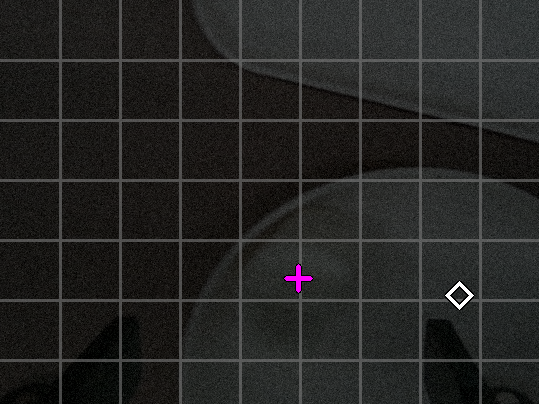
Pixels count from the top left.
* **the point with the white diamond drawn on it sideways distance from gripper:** 8 centimeters to the right
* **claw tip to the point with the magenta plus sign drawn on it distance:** 4 centimeters
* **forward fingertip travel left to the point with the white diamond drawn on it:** 6 centimeters
